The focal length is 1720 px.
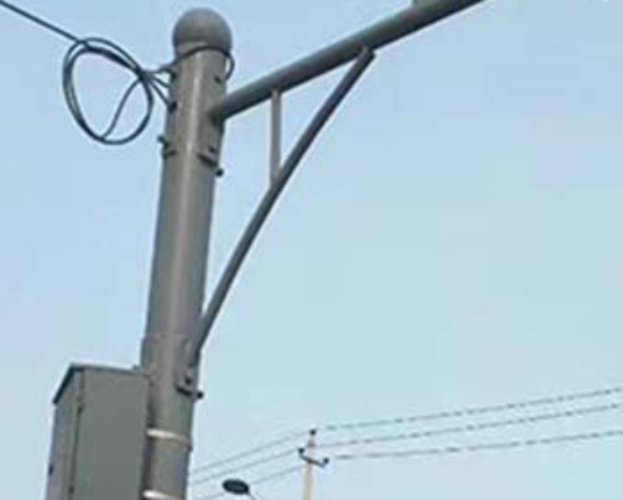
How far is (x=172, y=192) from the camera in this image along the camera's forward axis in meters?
6.07

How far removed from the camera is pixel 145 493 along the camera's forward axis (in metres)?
5.55

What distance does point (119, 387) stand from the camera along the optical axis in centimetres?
554

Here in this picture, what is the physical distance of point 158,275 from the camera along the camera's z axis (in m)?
5.98

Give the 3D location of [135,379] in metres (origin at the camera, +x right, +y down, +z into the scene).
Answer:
(-0.57, 0.42, 5.58)

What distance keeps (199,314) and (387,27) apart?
4.27ft

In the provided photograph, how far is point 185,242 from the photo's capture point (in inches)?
235

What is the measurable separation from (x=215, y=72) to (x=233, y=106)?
151mm

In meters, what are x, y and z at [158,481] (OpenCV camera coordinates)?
(-0.49, 0.75, 5.59)

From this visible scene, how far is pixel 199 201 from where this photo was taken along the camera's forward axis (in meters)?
6.07

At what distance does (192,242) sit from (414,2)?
4.07 ft

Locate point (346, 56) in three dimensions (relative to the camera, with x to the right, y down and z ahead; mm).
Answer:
(130, -714, 6387)

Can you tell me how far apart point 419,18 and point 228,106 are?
0.77 m

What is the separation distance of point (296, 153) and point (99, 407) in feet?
4.04

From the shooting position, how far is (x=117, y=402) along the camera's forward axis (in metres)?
5.51

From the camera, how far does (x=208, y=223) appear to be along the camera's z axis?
609 centimetres

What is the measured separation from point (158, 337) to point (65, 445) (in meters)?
0.53

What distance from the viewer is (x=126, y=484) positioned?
17.9 ft
